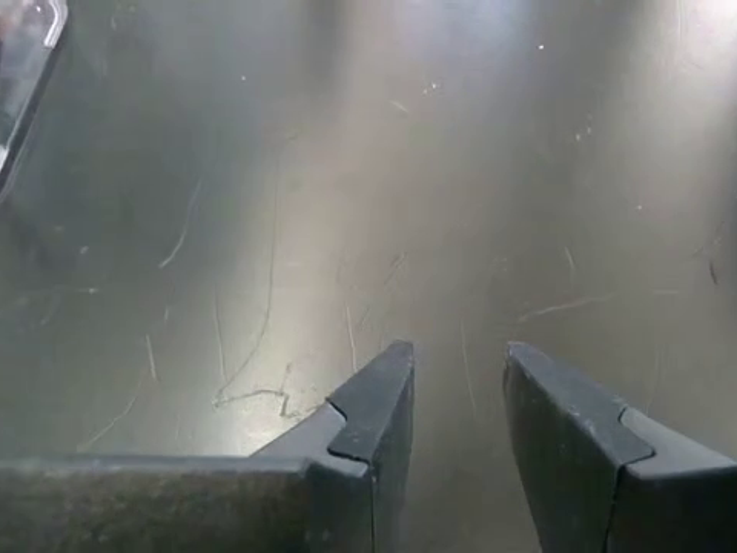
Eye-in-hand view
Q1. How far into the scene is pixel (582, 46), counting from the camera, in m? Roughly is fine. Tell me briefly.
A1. Pixel (582, 46) appears at a camera distance of 0.26 meters.

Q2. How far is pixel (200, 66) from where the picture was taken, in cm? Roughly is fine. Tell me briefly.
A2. Along the camera's viewing axis, pixel (200, 66) is 27 centimeters out.

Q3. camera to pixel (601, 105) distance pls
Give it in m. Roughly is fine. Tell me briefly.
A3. From where the picture was taken, pixel (601, 105) is about 0.25 meters away.

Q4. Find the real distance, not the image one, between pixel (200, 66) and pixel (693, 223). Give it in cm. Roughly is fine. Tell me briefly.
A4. Measured in 3D, the distance from pixel (200, 66) to pixel (693, 223) is 26 centimeters.

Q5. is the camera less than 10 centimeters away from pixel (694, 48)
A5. No.

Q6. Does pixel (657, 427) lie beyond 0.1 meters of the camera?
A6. No.

